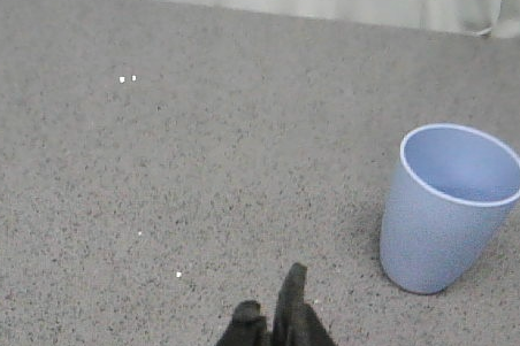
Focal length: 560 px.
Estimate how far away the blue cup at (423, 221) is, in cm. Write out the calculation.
Real span ~ 11.7 cm
Opposite edges: (386, 274), (486, 133)
Span in pixels = sqrt((486 - 386)**2 + (274 - 133)**2) = 173 px
Depth = focal length * real span / span in pixels = 560 * 11.7 / 173 = 37.9 cm
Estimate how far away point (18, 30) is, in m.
0.607
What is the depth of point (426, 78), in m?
0.624
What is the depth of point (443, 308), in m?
0.400
